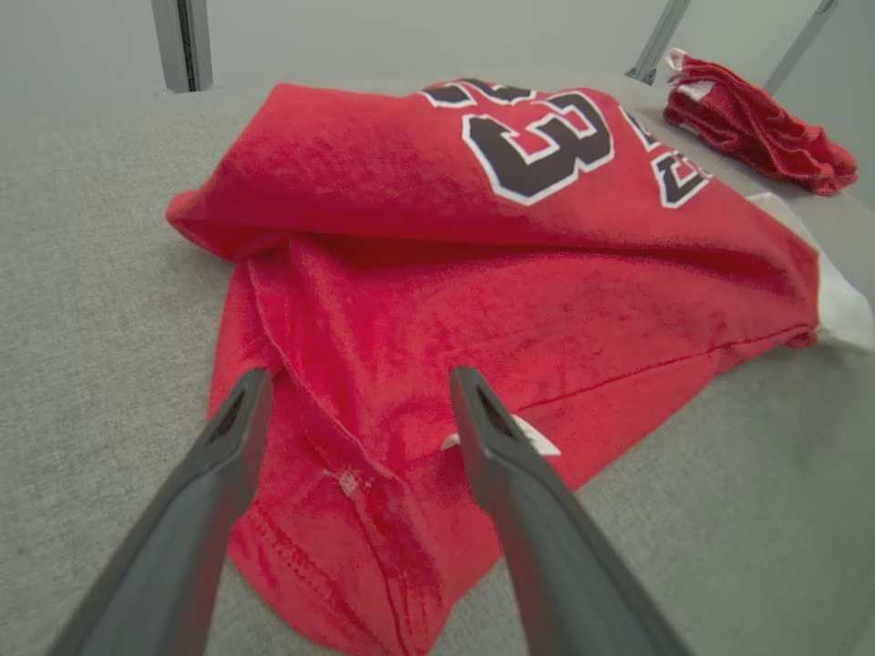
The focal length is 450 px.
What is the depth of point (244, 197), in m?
0.159
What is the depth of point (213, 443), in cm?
8.0
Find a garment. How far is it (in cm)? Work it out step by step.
Position in the image: (458, 224)
Opposite edges: (273, 91), (584, 480)
Apparent span = √((584 - 273)² + (480 - 91)²) = 498 px
True span ≈ 17.7 cm
Distance = focal length × true span / apparent span = 450 × 17.7 / 498 = 16.0 cm
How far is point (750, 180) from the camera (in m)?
0.359
